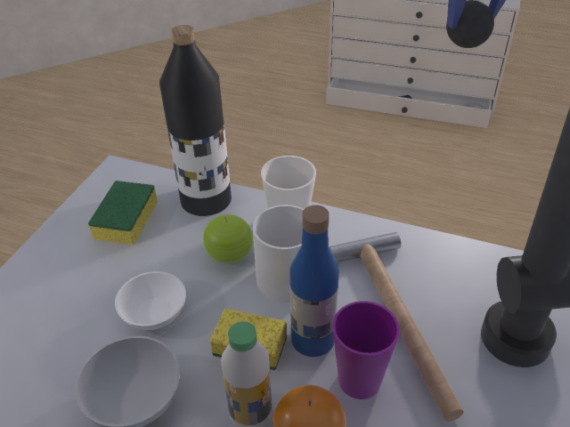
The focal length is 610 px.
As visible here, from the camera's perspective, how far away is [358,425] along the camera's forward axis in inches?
28.92

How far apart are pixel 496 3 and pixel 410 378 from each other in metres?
0.539

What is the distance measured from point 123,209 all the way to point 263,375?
0.432 metres

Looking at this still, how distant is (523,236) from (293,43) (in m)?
1.768

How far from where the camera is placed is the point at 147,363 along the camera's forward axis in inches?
31.16

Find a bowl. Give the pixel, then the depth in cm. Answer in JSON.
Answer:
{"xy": [150, 300], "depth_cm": 88.0}

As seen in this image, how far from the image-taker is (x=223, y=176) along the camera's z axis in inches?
38.88

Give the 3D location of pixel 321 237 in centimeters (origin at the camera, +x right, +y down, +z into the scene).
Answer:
(4.1, 2.7, 68.1)

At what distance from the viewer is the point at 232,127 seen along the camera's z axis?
110.28 inches

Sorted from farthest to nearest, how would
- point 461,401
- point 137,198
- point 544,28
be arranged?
point 544,28 → point 137,198 → point 461,401

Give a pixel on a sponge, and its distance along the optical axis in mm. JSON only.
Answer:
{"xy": [123, 213], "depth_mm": 971}

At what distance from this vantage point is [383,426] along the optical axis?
733 mm

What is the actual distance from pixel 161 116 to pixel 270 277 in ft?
7.157

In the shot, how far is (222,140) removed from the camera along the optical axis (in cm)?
94.7

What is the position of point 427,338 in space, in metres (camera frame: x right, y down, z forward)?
(0.193, 0.170, 0.827)

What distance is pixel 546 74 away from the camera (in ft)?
10.189

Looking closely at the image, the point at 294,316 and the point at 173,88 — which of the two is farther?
the point at 173,88

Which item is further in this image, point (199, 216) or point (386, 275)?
point (199, 216)

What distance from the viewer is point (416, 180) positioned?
8.192ft
